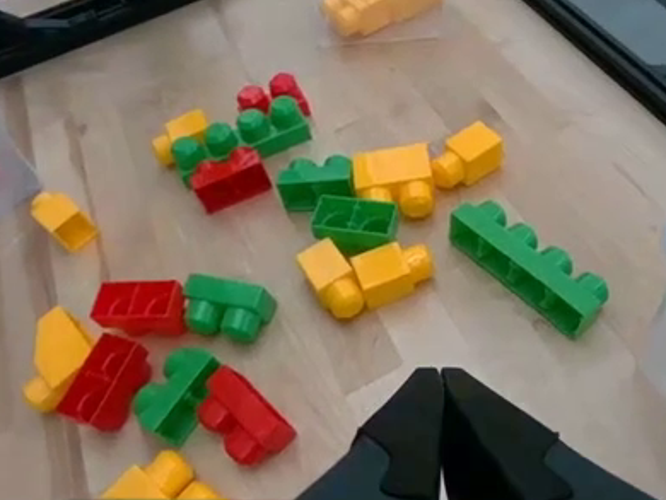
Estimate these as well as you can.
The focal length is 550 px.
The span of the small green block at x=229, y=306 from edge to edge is 0.039 m.
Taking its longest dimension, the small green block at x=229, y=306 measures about 0.063 m.
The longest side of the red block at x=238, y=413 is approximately 0.066 m.
